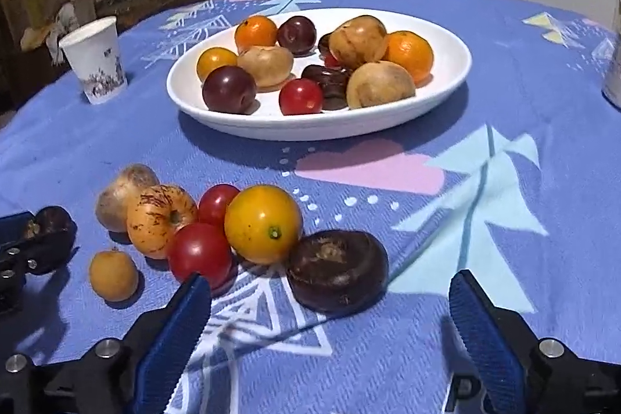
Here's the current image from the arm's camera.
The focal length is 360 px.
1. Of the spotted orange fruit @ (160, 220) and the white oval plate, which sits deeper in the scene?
the white oval plate
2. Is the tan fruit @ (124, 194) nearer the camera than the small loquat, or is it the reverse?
the small loquat
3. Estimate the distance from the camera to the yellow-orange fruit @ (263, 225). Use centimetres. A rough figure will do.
15 centimetres
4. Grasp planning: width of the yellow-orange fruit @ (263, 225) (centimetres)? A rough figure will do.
4 centimetres
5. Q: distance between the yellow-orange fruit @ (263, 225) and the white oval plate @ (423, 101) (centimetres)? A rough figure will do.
12 centimetres
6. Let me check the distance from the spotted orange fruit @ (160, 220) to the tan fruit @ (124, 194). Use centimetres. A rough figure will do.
4 centimetres
